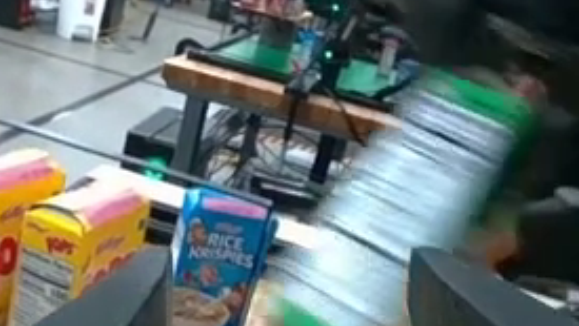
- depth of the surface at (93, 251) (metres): 0.38
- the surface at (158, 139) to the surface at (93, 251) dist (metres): 1.89
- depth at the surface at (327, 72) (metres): 1.91
